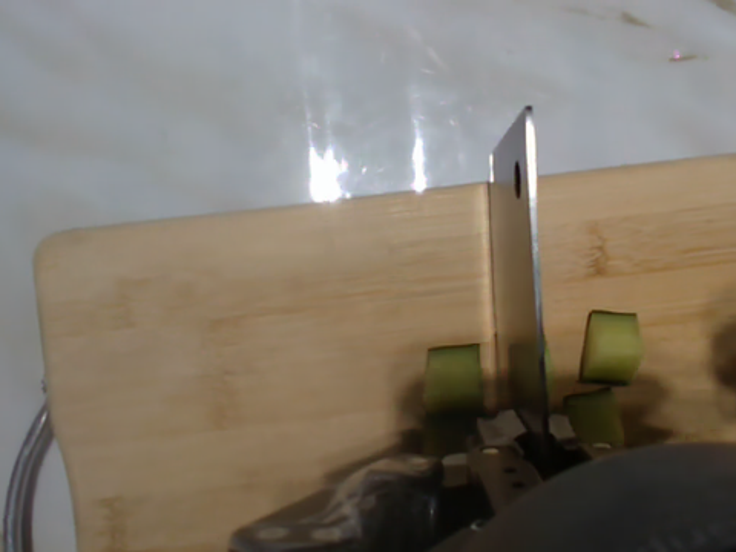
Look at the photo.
distance from the point at 92,115 to the point at 722,413 (metres)? Just the number. 0.262
From this vantage point, how far off is the point at 144,60 (metres)? Just the number. 0.278
Where along the depth axis is the point at 722,413, counting from the camera (metres)? Just the number. 0.243
